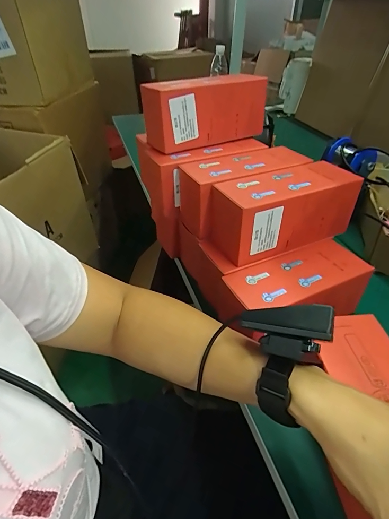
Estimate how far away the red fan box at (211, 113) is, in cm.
49.0
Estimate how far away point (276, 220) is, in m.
0.379
